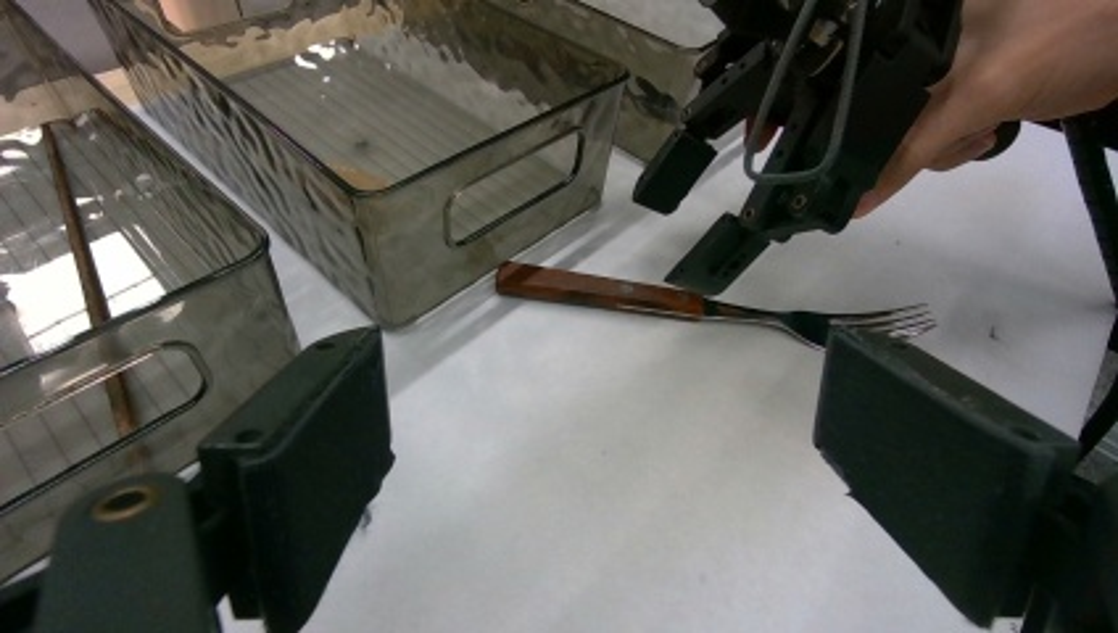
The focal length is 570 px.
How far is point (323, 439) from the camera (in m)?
0.074
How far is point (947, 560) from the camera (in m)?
0.070
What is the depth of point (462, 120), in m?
0.369
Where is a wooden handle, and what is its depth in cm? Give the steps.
Location: (528, 283)
Edges: (496, 276), (702, 310)
Span in pixels = sqrt((702 - 496)^2 + (310 - 276)^2) = 209 px
Actual span: about 9.9 cm
Distance from the camera = focal length * actual span / span in pixels = 570 * 9.9 / 209 = 27.0 cm
